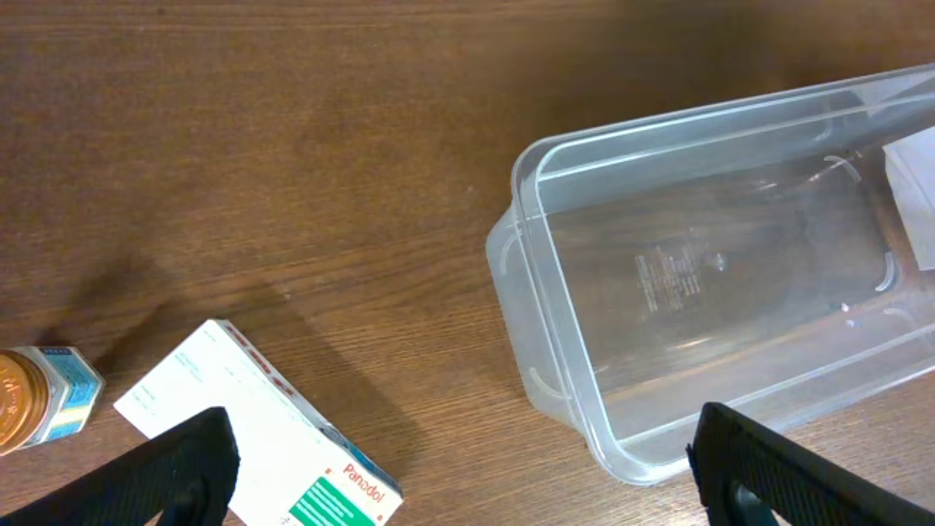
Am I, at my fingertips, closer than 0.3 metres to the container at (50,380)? Yes.
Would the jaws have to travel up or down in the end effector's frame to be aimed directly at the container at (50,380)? Down.
